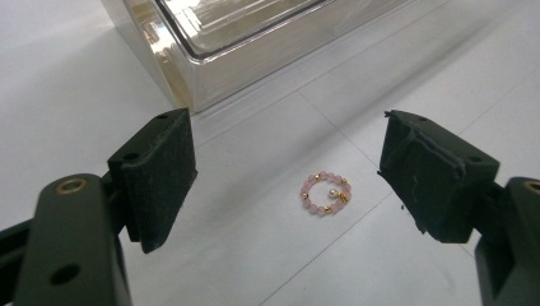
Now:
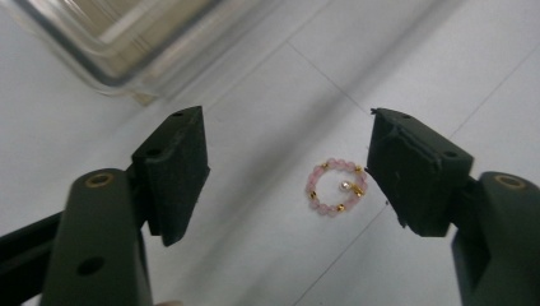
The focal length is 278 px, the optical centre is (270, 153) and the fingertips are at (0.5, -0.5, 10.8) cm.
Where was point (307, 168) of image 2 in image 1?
[303, 177]
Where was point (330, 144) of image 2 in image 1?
[323, 162]
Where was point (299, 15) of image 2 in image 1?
[309, 75]
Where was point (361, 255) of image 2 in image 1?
[343, 250]
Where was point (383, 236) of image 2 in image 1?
[365, 236]
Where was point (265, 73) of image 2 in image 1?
[278, 108]
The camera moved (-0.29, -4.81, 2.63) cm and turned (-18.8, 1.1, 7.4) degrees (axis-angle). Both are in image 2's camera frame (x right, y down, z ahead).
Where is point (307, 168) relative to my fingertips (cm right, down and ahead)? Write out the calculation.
Match in image 1: (303, 177)
Lens distortion: small
Corrected for the turn = (303, 177) rotated by (18.8, -1.1, -7.4) degrees = (295, 80)
Disparity in y = 80 - 168 = -88 px
Pixels from centre = 80 - 153 = -73 px
Depth = (focal length · move down - pixels from centre · move ahead) / disparity = (278 · (-4.81) - (-73) · 2.63) / (-88) = (-1337.18 - (-191.99)) / (-88) = -1145.19 / (-88) = 13.0 cm
Right of the camera = (x - centre x) · depth / focal length = (307 - 270) · 13.0 / 278 = 1.7 cm
Down from the camera = (y - centre y) · depth / focal length = (168 - 153) · 13.0 / 278 = 0.7 cm
From the fingertips = (right, down, depth) - fingertips = (1.7, 0.7, 13.0) - (0.5, -0.5, 10.8) = (1.2, 1.2, 2.2) cm
Would the fingertips close on that exact spot? no
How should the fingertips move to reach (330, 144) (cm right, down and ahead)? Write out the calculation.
Match in image 1: (323, 162)
Lens distortion: small
Corrected for the turn = (323, 162) rotated by (18.8, -1.1, -7.4) degrees = (315, 62)
Disparity in y = 62 - 144 = -82 px
Pixels from centre = 62 - 153 = -91 px
Depth = (focal length · move down - pixels from centre · move ahead) / disparity = (278 · (-4.81) - (-91) · 2.63) / (-82) = (-1337.18 - (-239.33)) / (-82) = -1097.85 / (-82) = 13.4 cm
Right of the camera = (x - centre x) · depth / focal length = (330 - 270) · 13.4 / 278 = 2.9 cm
Down from the camera = (y - centre y) · depth / focal length = (144 - 153) · 13.4 / 278 = -0.4 cm
From the fingertips = (right, down, depth) - fingertips = (2.9, -0.4, 13.4) - (0.5, -0.5, 10.8) = (2.4, 0.1, 2.6) cm
Would the fingertips close on that exact spot? no
